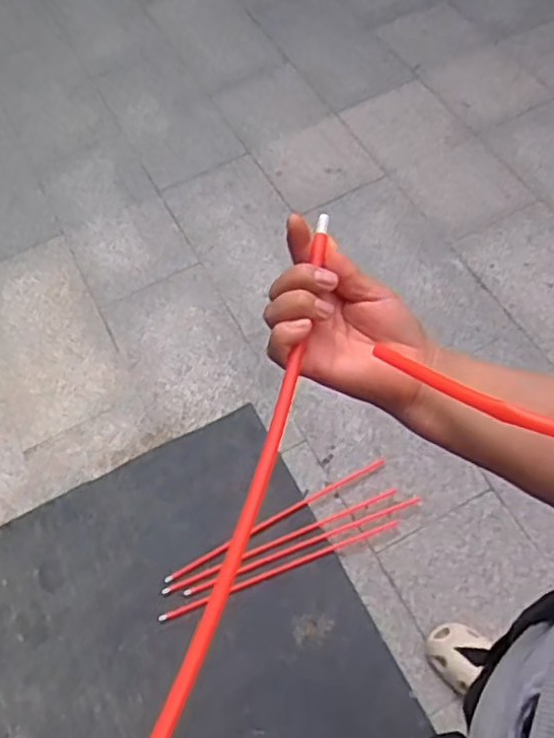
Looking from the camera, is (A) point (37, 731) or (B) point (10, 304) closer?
(A) point (37, 731)

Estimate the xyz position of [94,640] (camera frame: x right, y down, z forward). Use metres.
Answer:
(-0.369, 0.550, 1.383)

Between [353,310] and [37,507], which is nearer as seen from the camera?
[353,310]

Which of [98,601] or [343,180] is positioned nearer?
[98,601]

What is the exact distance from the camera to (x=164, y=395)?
1648mm

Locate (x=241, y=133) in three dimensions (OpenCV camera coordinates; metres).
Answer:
(-0.111, -0.751, 2.134)

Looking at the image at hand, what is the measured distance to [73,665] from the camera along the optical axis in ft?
4.447

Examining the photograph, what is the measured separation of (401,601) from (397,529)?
0.149m

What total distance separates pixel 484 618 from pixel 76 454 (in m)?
0.967

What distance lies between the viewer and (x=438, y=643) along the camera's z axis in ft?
4.306

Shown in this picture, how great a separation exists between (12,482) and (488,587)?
3.543 feet

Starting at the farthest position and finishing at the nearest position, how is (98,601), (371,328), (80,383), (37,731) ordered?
(80,383)
(98,601)
(37,731)
(371,328)

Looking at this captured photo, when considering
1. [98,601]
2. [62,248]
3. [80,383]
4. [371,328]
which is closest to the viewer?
[371,328]

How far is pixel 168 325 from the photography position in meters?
1.745

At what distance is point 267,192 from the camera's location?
1.972 m

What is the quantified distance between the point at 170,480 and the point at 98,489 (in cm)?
16.8

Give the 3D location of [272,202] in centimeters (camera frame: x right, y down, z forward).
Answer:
(-1.3, -48.4, 194.5)

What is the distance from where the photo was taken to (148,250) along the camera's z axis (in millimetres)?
1909

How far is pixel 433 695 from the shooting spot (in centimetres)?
129.4

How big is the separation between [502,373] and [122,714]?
3.765 feet

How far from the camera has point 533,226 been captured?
6.582 feet

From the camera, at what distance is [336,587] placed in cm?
141.0

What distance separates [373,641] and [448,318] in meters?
0.826
